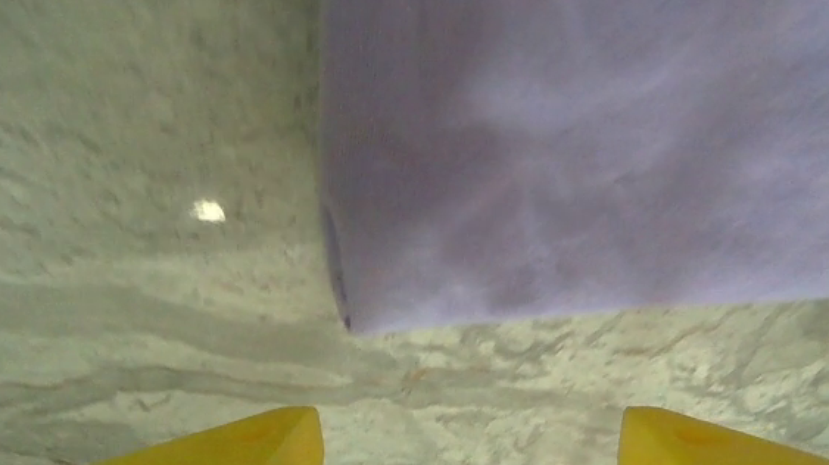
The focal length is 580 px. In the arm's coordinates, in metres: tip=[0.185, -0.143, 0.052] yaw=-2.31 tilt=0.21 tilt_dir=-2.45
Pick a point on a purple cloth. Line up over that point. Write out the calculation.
Purple cloth: pixel (623, 87)
Spot straight below the gripper: (430, 291)
Offset right in the picture ≈ 0.041 m
Offset up in the picture ≈ 0.044 m
Picture right, in the arm's axes = (cos(yaw), sin(yaw)) = (cos(-2.31), sin(-2.31)) = (-0.674, -0.739)
Picture up, in the arm's axes = (-sin(yaw), cos(yaw)) = (0.739, -0.674)
Move = offset right * picture right + offset up * picture up = 0.041 * (-0.674, -0.739) + 0.044 * (0.739, -0.674) = (0.005, -0.060) m
New position = tip + move = (0.185, -0.143) + (0.005, -0.060) = (0.190, -0.203) m
Distance to move = sqrt(0.005^2 + (-0.060)^2) = 0.060 m
Lined up already (within 0.02 m)? 0.060 >= 0.02, so no
